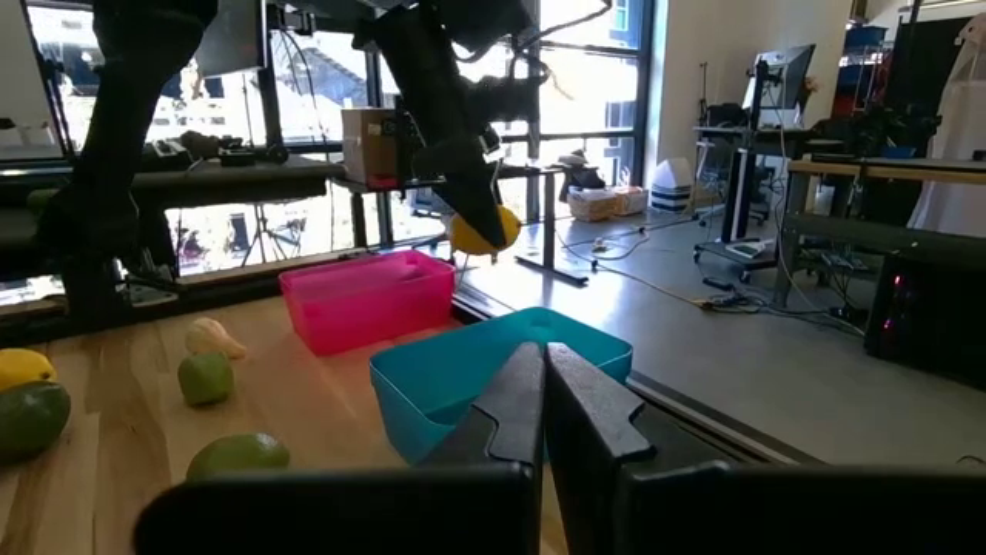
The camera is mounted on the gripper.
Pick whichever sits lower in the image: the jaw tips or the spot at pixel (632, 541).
The spot at pixel (632, 541)
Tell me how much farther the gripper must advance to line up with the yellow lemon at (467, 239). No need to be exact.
Around 13 inches
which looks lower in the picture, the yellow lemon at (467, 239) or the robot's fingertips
The robot's fingertips
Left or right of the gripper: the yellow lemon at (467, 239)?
Left
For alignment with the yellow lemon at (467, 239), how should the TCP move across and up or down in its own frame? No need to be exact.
Left 2 inches; down 3 inches
